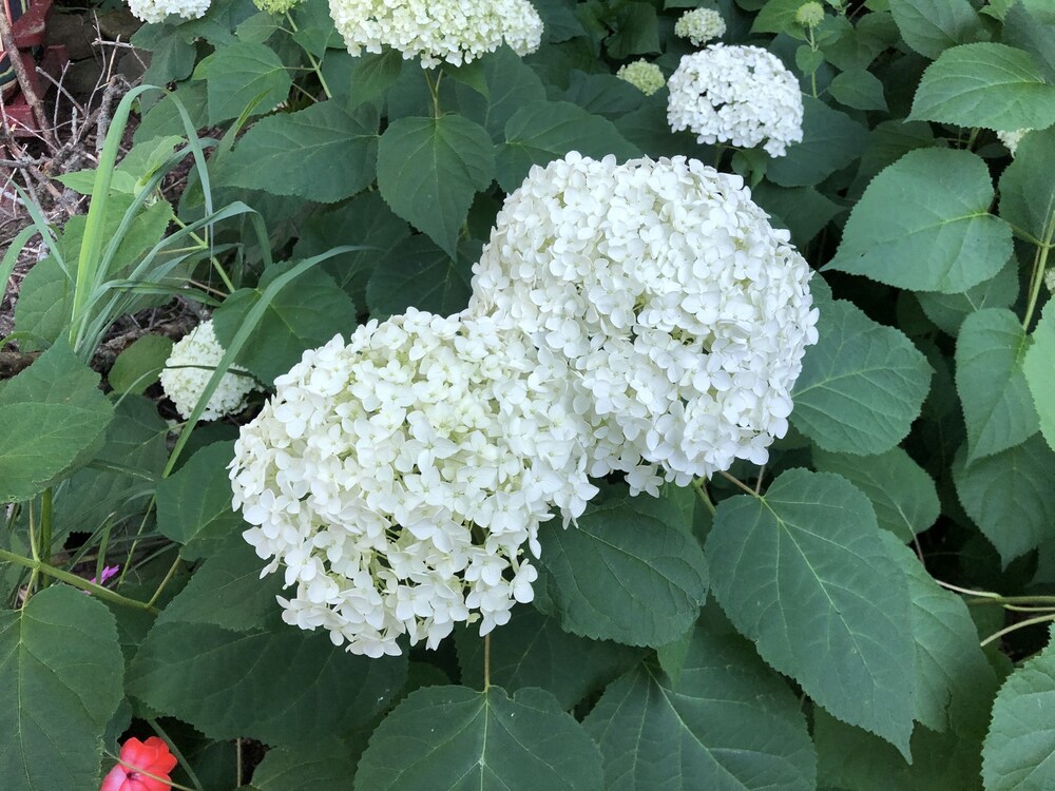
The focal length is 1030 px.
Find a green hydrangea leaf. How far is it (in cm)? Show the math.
Location: (819, 596)
Edges: (758, 497), (907, 754)
Apparent size = √((907 − 758)² + (754 − 497)²) = 297 px
Actual size ≈ 14.0 cm
Distance = focal length × actual size ÷ apparent size = 1030 × 14.0 ÷ 297 = 48.6 cm
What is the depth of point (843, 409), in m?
0.55
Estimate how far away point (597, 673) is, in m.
0.50
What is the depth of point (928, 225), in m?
0.62
